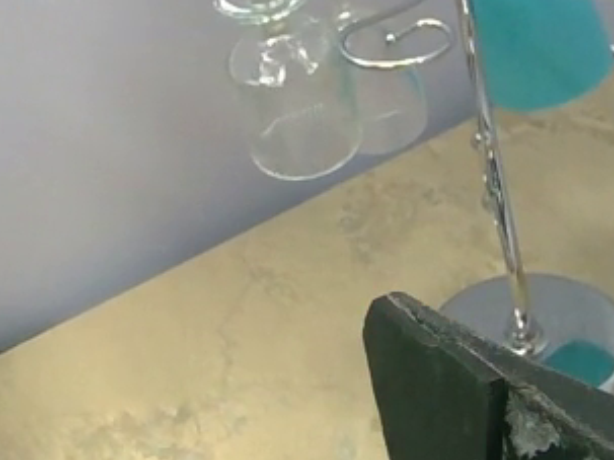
Measured from the camera, the point at x=351, y=440 is 66.3 centimeters away.
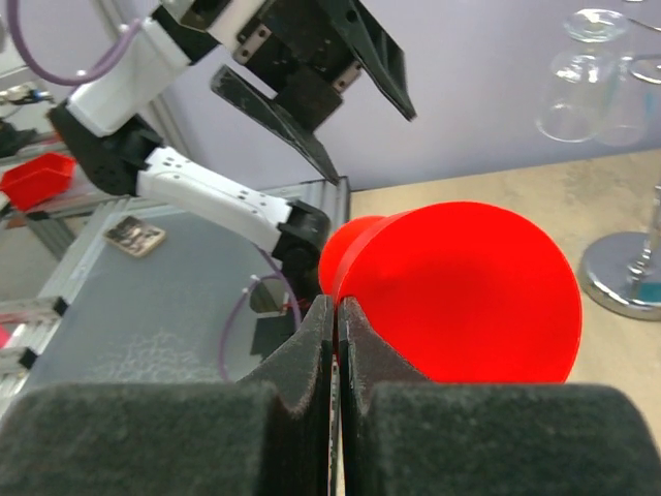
Measured from the camera, the point at x=512, y=393 is 3.3 centimeters away.
